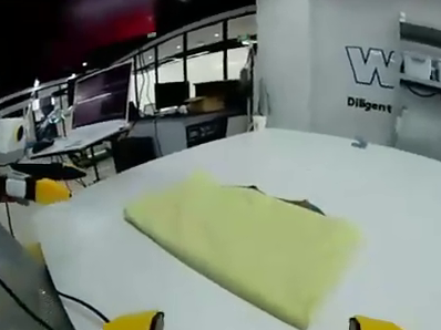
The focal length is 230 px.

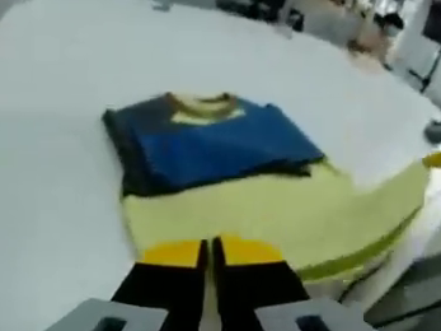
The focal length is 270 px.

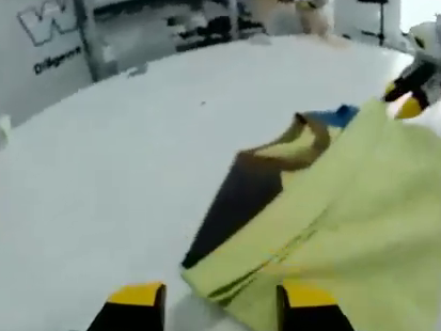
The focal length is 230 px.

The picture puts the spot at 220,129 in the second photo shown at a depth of 0.40 m.
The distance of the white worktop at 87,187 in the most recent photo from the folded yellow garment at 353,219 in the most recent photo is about 0.28 m.
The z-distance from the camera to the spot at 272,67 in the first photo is 2.67 m.
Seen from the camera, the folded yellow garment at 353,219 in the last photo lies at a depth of 0.16 m.
